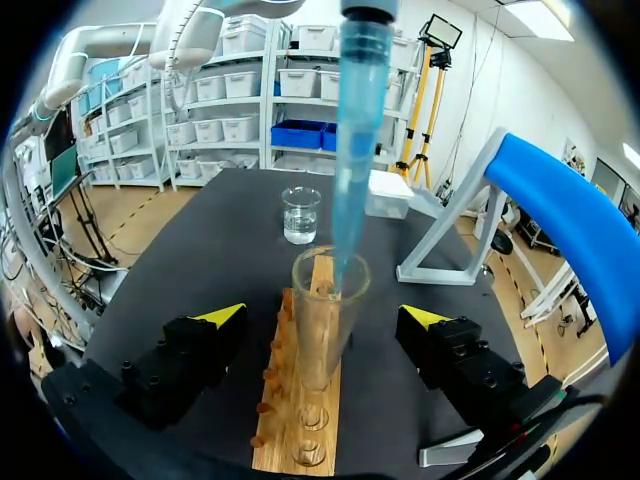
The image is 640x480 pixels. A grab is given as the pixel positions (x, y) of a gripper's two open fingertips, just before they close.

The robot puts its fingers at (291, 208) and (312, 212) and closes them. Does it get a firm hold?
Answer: No

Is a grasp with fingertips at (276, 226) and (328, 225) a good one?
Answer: No

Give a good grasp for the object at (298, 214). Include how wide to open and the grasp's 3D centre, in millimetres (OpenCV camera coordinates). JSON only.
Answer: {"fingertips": [[276, 210], [324, 212]], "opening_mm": 84, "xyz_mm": [-41, -38, 360]}

